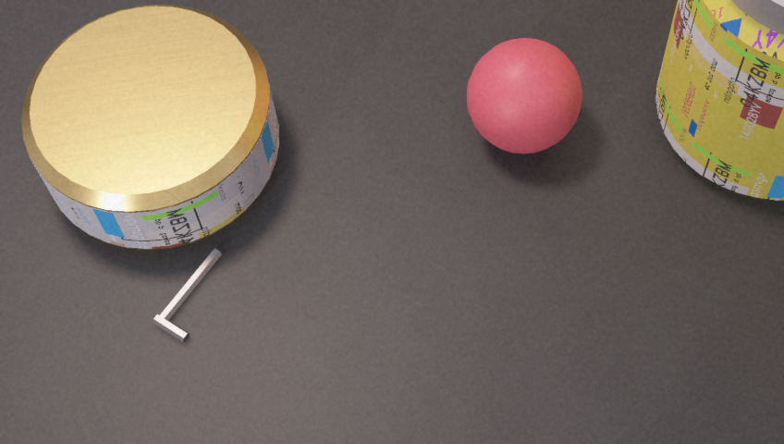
Which of the two, the point at (51,17) or the point at (424,372), is further from the camera?
[A] the point at (424,372)
[B] the point at (51,17)
[B] the point at (51,17)
Estimate the camera's range to the ball at (524,95).
[A] 191mm
[B] 278mm
[C] 403mm
[C] 403mm
how far apart the ball at (524,95) and the can at (153,126)
[A] 124mm
[B] 67mm
[A] 124mm
depth of the hex key at (181,297)
[A] 194mm
[B] 410mm
[B] 410mm
